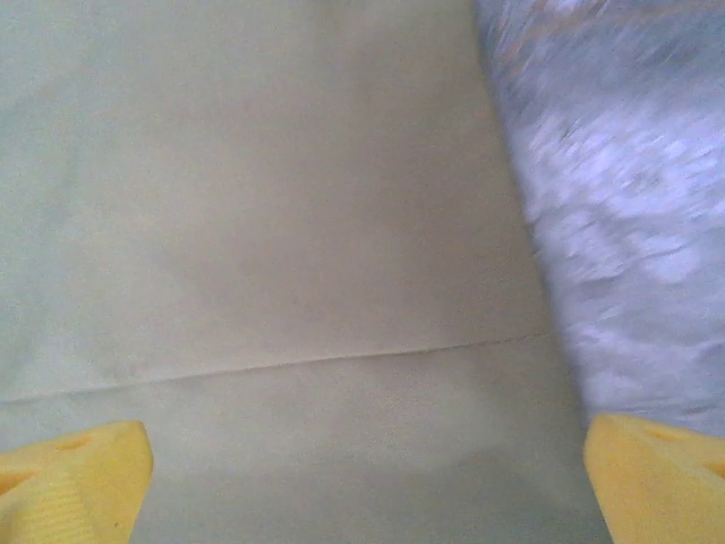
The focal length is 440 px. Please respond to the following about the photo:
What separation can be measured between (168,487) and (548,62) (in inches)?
8.85

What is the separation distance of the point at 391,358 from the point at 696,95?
111 mm

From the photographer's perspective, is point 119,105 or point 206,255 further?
point 119,105

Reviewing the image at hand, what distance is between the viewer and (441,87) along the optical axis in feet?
0.45

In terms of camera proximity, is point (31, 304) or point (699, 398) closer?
point (699, 398)

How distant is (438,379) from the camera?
0.464ft

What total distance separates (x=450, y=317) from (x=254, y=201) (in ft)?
0.29

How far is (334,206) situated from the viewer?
0.16 meters

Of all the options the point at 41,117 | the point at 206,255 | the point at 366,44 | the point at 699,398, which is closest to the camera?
the point at 699,398

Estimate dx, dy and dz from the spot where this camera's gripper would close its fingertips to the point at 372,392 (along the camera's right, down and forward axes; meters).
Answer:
(0.002, 0.006, 0.059)

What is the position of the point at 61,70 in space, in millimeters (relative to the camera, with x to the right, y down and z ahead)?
(-156, -104, 226)

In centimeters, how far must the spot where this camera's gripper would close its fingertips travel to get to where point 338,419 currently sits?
6.8

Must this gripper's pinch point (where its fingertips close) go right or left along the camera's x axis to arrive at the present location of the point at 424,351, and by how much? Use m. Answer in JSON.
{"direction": "right", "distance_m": 0.018}

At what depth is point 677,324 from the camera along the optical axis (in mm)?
113

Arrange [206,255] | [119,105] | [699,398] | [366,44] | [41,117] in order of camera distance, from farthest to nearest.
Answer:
[41,117] > [119,105] > [206,255] > [366,44] > [699,398]

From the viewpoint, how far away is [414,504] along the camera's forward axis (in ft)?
0.48

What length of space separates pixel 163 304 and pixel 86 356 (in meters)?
0.07

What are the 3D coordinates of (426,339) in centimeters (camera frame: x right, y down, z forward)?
(2.0, 2.2, 14.3)

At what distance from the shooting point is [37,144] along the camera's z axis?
23.8 cm

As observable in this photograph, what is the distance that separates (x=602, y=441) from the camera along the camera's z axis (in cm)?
8.9

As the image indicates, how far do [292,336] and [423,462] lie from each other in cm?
6.4

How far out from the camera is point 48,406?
0.24 meters

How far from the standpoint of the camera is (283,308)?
0.17m

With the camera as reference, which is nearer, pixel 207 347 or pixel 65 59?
pixel 207 347

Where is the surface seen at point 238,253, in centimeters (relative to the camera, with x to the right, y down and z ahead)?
(-5.0, -0.8, 17.7)

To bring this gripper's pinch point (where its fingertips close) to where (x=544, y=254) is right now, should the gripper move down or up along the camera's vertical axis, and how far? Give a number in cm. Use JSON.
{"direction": "up", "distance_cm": 4.1}

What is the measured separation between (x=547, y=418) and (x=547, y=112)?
0.288ft
